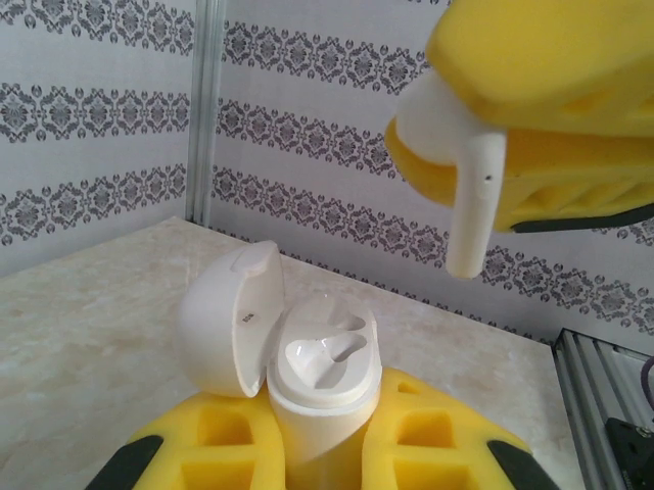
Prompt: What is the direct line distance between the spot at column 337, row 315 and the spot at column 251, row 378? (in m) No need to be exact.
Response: 0.03 meters.

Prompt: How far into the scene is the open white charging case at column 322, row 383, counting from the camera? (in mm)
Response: 72 millimeters.

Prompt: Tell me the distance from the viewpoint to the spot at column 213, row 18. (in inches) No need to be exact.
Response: 28 inches.

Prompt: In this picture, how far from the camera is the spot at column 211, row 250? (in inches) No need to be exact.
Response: 28 inches.

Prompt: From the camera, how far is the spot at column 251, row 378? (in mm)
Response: 70 millimeters.

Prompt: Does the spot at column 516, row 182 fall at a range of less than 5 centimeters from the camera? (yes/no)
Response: No.

